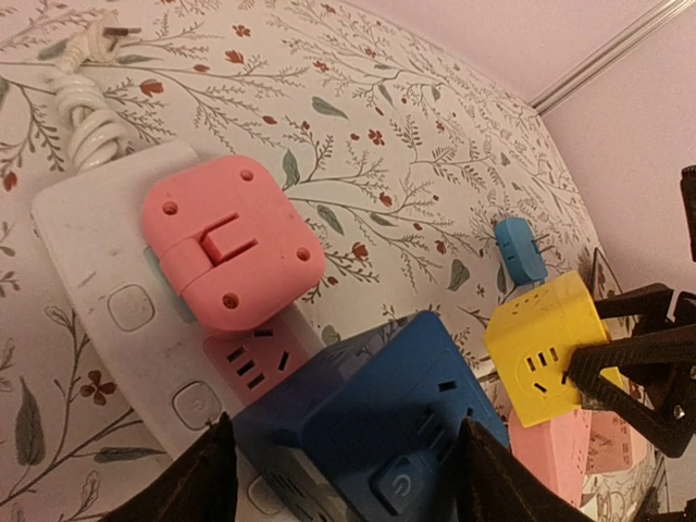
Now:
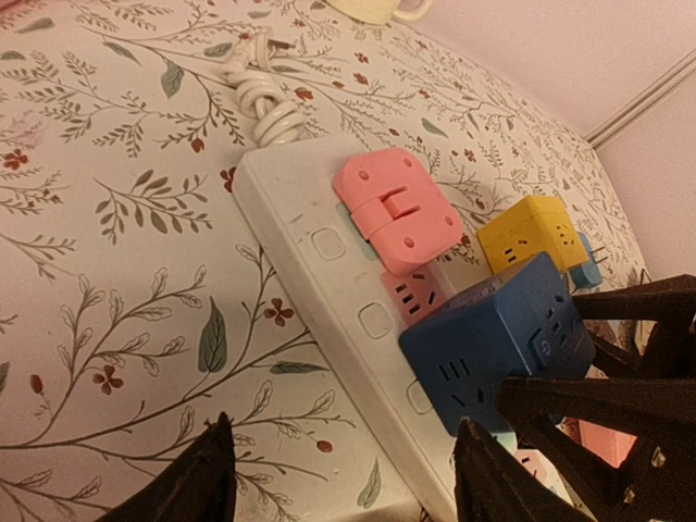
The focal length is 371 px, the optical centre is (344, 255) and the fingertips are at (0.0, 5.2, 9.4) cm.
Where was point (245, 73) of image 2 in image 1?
[64, 78]
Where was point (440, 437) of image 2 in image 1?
out of view
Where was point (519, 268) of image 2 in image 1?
[380, 344]
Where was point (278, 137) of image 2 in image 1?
[89, 158]
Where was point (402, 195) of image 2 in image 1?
[230, 227]
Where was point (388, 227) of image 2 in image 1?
[203, 280]
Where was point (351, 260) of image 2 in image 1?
[162, 326]
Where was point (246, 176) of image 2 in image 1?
[37, 225]
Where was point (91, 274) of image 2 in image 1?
out of view
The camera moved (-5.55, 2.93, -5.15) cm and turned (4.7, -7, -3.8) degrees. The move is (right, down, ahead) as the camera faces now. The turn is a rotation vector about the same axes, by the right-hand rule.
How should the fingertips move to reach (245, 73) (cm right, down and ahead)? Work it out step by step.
Same point in image 1: (64, 78)
Lens distortion: too large to triangulate
Depth by eye ≈ 20.9 cm
Right of the camera ≈ -6.3 cm
Down from the camera ≈ -11.5 cm
From the fingertips = (right, down, depth) - fingertips = (-6.3, -11.5, 20.9) - (0.0, 5.2, 9.4) = (-6.3, -16.7, 11.5) cm
Is that point where the fingertips would close? no
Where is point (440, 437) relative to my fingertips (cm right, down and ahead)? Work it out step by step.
Same point in image 1: out of view, so can't triangulate
Depth by eye ≈ 15.5 cm
Right of the camera ≈ 4.5 cm
Down from the camera ≈ 8.5 cm
From the fingertips = (right, down, depth) - fingertips = (4.5, 8.5, 15.5) - (0.0, 5.2, 9.4) = (4.5, 3.3, 6.1) cm
Is that point where the fingertips would close? no
